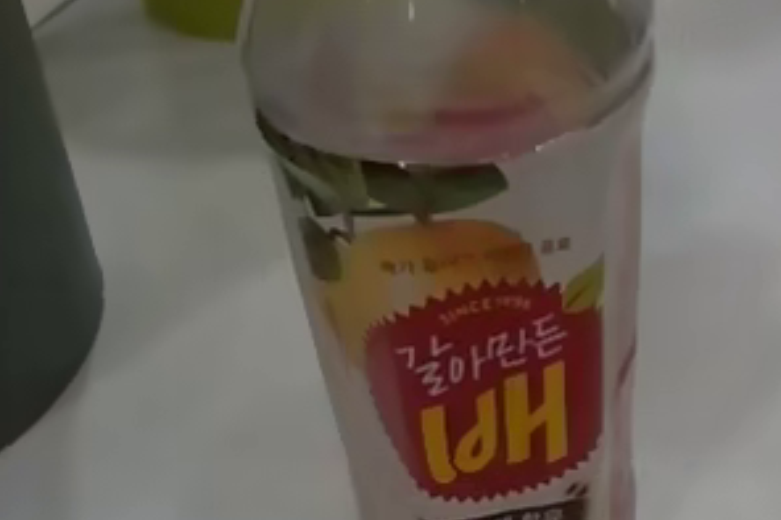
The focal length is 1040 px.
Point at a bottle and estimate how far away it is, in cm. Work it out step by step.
Location: (455, 133)
Opposite edges: (249, 91), (647, 91)
Apparent span = 647 - 249 = 398 px
Physical span ≈ 6.1 cm
Depth = focal length * physical span / apparent span = 1040 * 6.1 / 398 = 15.9 cm
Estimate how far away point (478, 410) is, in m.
0.187
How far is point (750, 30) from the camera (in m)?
0.442
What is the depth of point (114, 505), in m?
0.285
